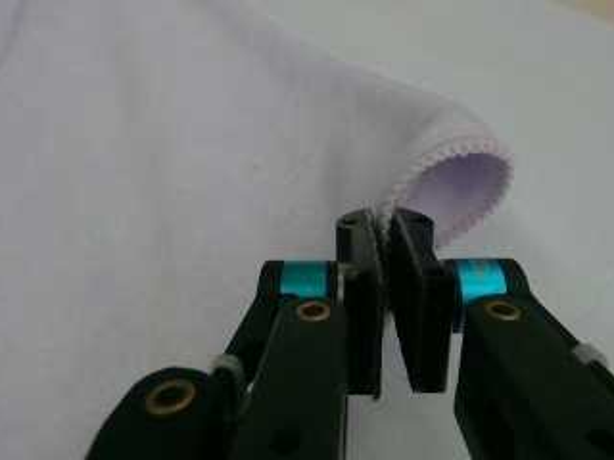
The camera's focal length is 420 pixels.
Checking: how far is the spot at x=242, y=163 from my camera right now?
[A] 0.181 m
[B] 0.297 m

[A]

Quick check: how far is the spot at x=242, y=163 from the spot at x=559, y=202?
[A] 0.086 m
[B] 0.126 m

[B]

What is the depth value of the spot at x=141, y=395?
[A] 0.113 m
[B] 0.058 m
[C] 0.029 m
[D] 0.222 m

[B]

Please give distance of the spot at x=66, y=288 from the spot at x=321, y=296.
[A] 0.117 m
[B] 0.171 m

[A]

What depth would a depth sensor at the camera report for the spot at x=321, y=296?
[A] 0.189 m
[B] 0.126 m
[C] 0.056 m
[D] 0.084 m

[D]

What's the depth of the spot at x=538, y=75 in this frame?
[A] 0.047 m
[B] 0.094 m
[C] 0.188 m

[C]

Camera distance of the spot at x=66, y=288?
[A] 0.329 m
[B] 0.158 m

[B]

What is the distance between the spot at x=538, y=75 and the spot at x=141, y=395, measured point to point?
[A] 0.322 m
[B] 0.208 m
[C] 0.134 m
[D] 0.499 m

[B]

